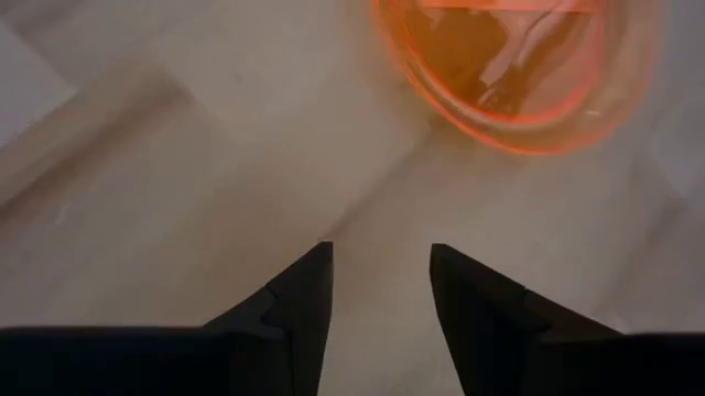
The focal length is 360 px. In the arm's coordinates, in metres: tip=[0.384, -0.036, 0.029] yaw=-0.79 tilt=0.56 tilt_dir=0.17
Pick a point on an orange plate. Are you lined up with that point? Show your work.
Orange plate: at (518, 76)
Going straight down, the gripper lands at: (347, 257)
Offset right in the image: about 0.084 m
Offset up in the image: about 0.087 m
Image right, in the arm's axes = (cos(yaw), sin(yaw)) = (cos(-0.79), sin(-0.79)) = (0.704, -0.710)
Image up, in the arm's axes = (-sin(yaw), cos(yaw)) = (0.710, 0.704)
Move = offset right * image right + offset up * image up = 0.084 * (0.704, -0.710) + 0.087 * (0.710, 0.704) = (0.121, 0.002) m
Goal = tip + move = (0.384, -0.036) + (0.121, 0.002) = (0.505, -0.034) m
Distance to move = sqrt(0.121^2 + 0.002^2) = 0.121 m
Lined up (within 0.02 m)? 0.121 >= 0.02, so no
